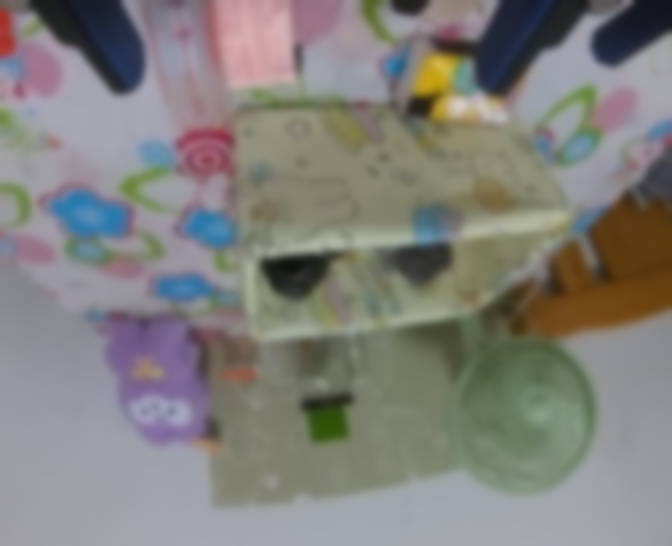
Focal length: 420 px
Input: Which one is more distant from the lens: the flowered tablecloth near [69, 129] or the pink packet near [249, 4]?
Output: I think the flowered tablecloth.
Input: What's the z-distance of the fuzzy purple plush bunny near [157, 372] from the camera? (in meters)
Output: Somewhere near 0.509 meters.
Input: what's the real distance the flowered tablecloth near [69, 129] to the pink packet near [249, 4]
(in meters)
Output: Roughly 0.140 meters.
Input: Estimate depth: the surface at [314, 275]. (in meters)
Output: The camera is 0.268 meters from the surface at [314, 275].
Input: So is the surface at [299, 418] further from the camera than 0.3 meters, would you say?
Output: Yes
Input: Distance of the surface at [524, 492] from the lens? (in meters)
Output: Maybe 0.430 meters.
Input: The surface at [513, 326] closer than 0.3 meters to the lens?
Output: No
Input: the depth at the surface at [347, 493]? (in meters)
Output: 0.605 meters from the camera.
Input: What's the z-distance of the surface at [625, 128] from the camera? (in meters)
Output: 0.307 meters, roughly.
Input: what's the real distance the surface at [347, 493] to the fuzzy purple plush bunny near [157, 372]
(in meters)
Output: It comes to 0.350 meters.
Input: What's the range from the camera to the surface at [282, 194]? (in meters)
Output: Approximately 0.197 meters.
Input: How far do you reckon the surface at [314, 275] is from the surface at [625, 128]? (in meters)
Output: I'd say 0.319 meters.
